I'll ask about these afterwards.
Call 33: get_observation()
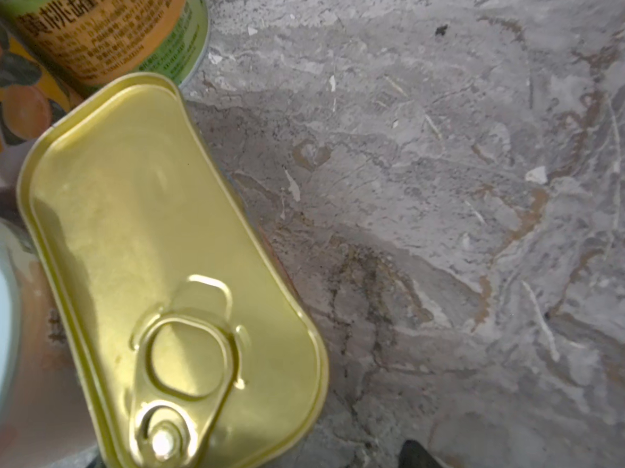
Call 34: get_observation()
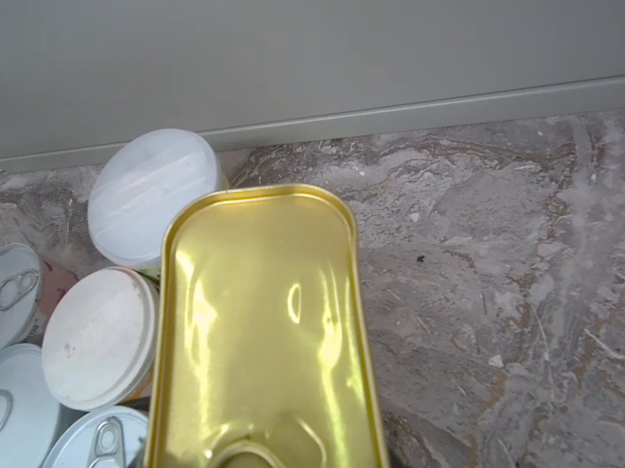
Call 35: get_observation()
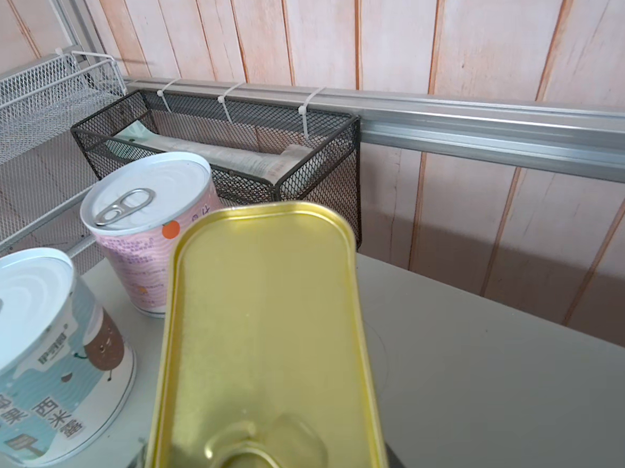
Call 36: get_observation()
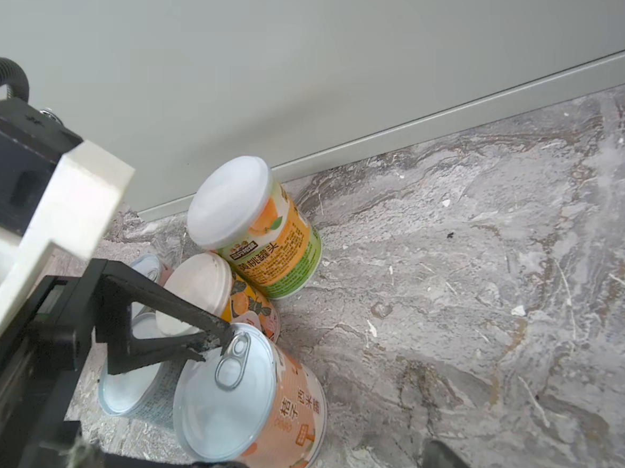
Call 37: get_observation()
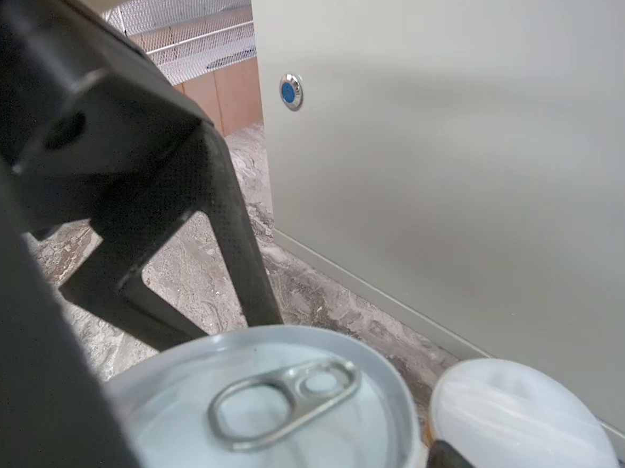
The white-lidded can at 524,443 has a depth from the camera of 176 millimetres.
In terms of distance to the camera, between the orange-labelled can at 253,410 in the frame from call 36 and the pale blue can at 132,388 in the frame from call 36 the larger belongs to the pale blue can.
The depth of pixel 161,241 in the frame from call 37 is 101 millimetres.
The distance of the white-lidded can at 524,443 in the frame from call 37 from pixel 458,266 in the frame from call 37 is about 120 millimetres.
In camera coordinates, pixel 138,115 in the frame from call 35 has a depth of 458 millimetres.
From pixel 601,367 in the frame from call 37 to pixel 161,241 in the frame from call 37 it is 266 millimetres.
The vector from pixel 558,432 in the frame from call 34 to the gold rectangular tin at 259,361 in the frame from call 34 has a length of 162 millimetres.
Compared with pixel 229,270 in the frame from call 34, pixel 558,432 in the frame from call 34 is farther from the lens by 82 millimetres.
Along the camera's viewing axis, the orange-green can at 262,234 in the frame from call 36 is 244 millimetres out.
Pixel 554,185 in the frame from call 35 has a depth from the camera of 306 millimetres.
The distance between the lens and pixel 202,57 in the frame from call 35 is 426 millimetres.
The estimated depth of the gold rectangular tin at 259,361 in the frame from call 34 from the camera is 81 millimetres.
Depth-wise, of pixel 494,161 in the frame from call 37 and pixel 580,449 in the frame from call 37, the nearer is pixel 580,449 in the frame from call 37.
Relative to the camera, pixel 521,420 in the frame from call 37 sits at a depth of 184 millimetres.
